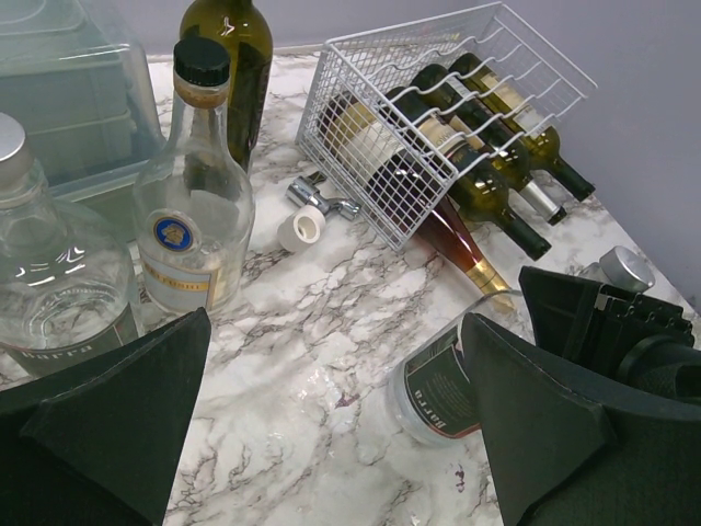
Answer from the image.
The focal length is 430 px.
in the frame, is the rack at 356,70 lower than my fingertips no
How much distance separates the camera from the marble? 38.3 centimetres
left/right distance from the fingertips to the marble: left by 4.5 centimetres
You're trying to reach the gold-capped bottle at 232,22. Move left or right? left
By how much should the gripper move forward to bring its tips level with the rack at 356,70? 35.1 centimetres
